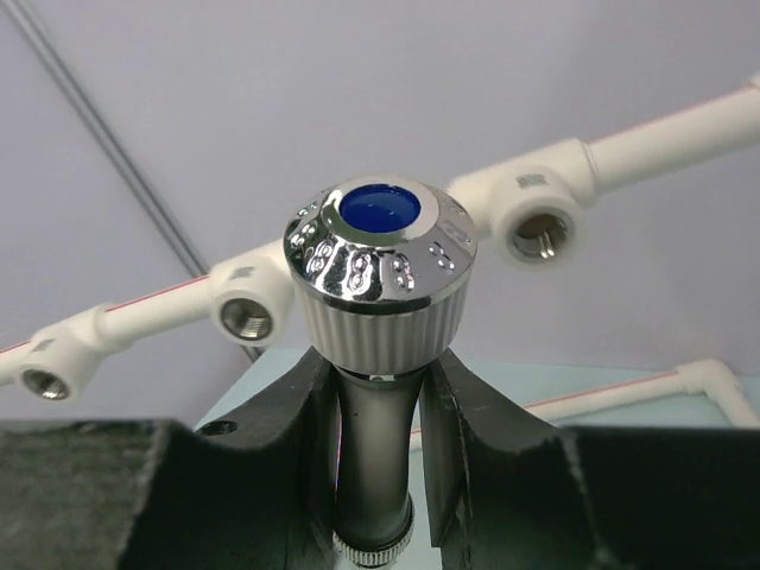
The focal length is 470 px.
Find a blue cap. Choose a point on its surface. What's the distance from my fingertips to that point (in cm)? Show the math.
Where the fingertips would meet: pixel (381, 341), depth ≈ 14.9 cm
Blue cap: pixel (375, 208), depth ≈ 9.5 cm
Forward = object depth − fingertip depth = 9.5 − 14.9 = -5.4 cm
Right of the fingertips ≈ -0.1 cm
Down from the fingertips ≈ -3.3 cm
Total distance = √(forward² + right² + down²) = √((-5.4)² + (-0.1)² + (-3.3)²) = 6.3 cm
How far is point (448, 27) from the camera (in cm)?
44.7
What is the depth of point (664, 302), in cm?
51.7
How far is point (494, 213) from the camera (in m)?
0.207
